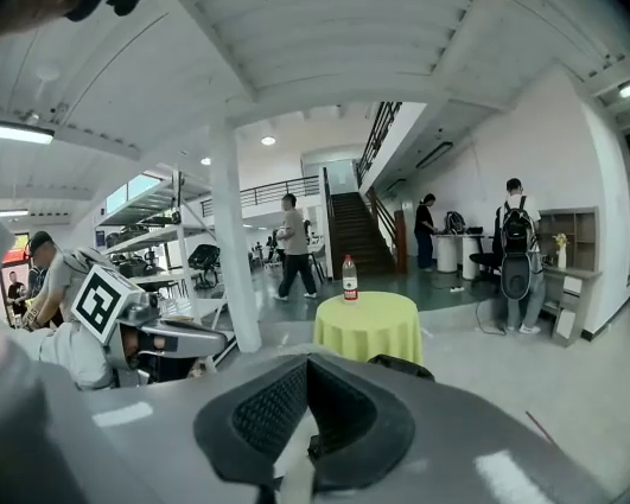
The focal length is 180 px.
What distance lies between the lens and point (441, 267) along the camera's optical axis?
3.13 metres

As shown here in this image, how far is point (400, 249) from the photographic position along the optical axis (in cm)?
339.1

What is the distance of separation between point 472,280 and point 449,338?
4.679ft

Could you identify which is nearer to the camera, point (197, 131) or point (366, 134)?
point (197, 131)

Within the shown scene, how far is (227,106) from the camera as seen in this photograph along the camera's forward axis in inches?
62.86

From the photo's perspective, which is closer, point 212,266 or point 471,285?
point 212,266

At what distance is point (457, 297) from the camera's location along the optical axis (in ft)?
6.14

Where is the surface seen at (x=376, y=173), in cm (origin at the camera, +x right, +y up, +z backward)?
(155.2, 198.7, -424.3)

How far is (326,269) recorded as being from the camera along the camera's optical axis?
3.71 metres

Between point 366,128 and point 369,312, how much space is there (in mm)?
7708

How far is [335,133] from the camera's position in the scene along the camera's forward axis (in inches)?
254.76

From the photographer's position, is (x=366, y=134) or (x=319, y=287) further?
(x=366, y=134)

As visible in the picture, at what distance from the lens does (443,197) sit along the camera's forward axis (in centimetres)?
349.6

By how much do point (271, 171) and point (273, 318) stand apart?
6.67m

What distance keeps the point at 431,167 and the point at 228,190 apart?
4453 mm

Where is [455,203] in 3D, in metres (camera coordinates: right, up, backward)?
(2.858, 1.033, -3.106)

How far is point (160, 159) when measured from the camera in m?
1.91
